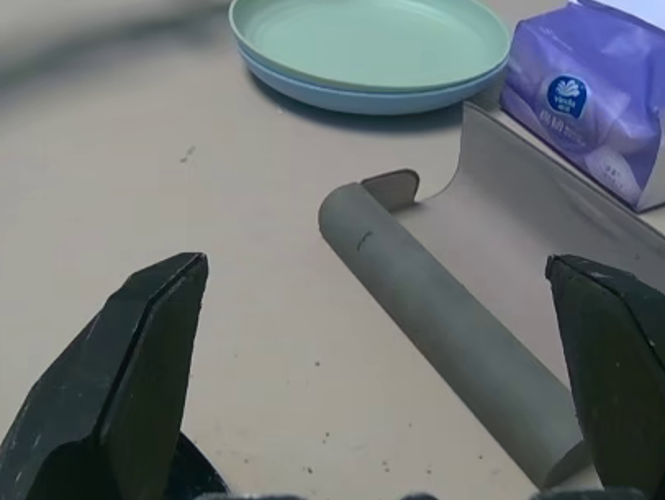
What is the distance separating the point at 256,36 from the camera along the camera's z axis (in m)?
0.435

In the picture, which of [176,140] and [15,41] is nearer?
[176,140]

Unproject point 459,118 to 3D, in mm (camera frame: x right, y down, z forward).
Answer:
(79, -82, 396)

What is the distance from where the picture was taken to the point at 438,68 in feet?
1.399

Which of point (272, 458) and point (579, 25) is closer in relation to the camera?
point (272, 458)

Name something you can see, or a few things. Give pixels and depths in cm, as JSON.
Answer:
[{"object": "light blue plate", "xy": [333, 102], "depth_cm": 37.4}]

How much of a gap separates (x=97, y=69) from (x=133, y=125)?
79mm

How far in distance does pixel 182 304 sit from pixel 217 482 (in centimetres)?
10.2

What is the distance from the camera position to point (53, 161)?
0.339 meters

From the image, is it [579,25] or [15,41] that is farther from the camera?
[15,41]

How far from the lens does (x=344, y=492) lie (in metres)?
0.213

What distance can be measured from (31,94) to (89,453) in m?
0.373

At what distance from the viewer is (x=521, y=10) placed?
53.7 cm

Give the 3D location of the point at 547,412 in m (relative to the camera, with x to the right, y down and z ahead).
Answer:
(0.070, 0.052, 0.212)

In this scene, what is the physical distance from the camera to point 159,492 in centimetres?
9.8

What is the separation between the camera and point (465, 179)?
0.325 metres

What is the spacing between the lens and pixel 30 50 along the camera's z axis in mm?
434

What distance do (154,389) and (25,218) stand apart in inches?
9.57
